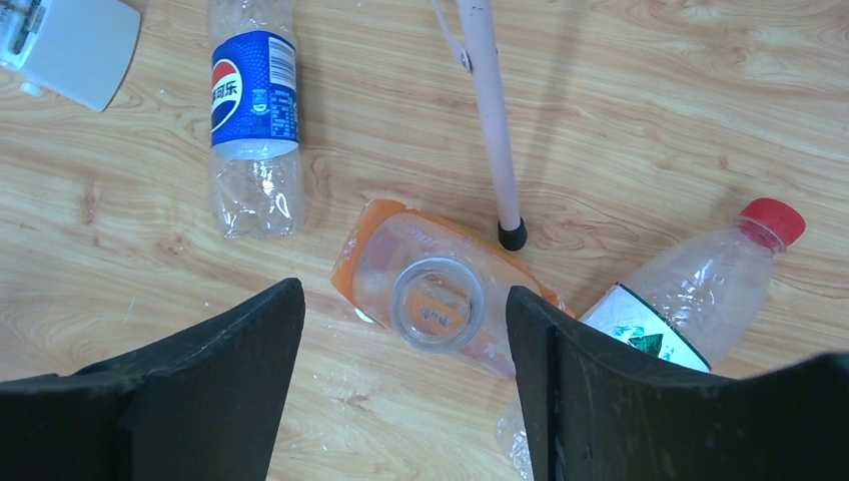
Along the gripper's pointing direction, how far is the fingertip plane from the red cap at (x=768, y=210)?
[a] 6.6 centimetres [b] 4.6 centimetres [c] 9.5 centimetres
[c] 9.5 centimetres
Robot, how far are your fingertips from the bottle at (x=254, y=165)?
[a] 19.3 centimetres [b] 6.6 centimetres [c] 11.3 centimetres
[a] 19.3 centimetres
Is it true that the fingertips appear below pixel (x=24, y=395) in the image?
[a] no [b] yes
[a] no
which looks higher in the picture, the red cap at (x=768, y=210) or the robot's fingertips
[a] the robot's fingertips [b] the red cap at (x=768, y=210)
[b] the red cap at (x=768, y=210)
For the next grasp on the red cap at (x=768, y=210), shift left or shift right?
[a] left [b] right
[b] right
